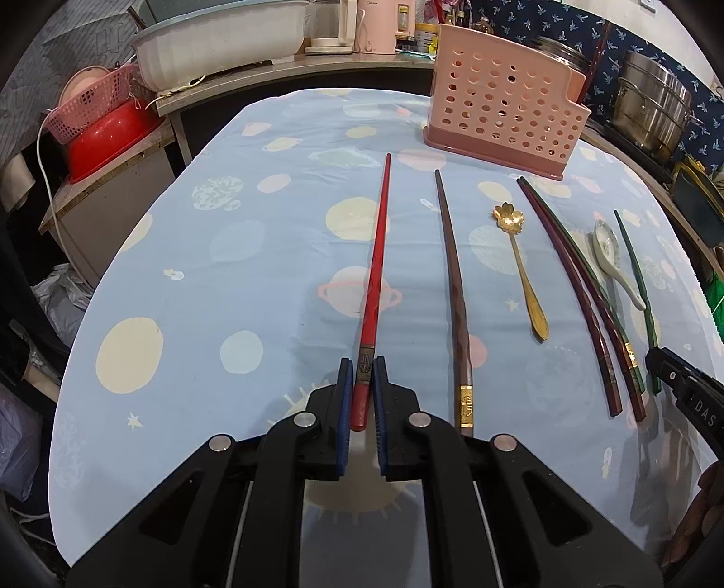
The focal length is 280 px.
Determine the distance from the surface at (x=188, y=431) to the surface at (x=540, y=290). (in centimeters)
22.2
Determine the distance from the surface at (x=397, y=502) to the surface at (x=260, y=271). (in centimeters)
14.5
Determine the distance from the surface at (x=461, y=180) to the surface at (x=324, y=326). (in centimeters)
18.9
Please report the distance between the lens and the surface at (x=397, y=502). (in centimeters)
9.1
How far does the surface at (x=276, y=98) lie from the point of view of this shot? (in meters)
0.361
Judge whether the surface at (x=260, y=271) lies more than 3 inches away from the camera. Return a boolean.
True
